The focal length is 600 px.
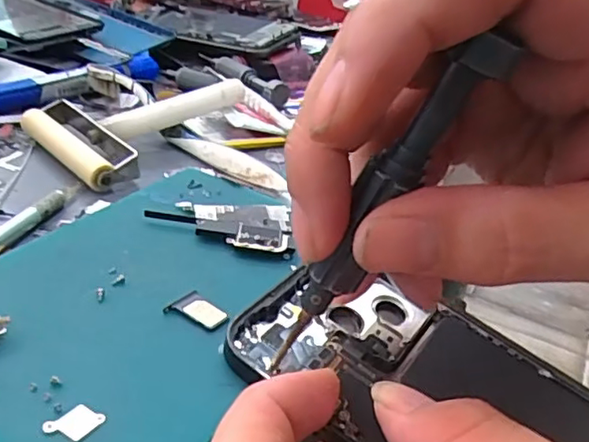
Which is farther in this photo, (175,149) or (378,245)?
(175,149)

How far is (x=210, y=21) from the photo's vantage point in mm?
493

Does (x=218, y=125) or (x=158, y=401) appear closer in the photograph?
(x=158, y=401)

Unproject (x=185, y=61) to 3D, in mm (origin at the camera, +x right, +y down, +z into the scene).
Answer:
(-88, -128, 487)

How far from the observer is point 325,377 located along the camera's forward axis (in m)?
0.16

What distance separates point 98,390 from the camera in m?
0.17

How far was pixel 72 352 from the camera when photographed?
0.18 metres

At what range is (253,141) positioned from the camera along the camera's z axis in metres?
0.38

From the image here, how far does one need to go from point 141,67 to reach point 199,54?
57 millimetres

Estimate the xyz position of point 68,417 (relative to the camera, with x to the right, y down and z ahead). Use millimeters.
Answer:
(-58, 50, 155)

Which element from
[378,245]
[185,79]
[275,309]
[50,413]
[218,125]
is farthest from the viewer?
[185,79]

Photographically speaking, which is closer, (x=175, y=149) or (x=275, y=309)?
(x=275, y=309)

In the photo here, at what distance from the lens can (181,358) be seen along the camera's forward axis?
18.1 cm

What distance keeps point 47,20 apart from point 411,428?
44.9 cm

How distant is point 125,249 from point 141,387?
0.07 meters

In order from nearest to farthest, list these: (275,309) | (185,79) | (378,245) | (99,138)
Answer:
(378,245)
(275,309)
(99,138)
(185,79)

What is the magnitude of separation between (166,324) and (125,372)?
0.03m

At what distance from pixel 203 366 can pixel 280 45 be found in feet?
1.18

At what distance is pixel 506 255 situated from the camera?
5.24 inches

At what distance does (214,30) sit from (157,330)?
0.35 metres

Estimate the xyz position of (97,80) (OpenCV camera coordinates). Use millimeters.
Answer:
(-128, -91, 392)

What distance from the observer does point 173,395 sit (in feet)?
0.55

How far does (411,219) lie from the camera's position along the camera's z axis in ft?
0.45
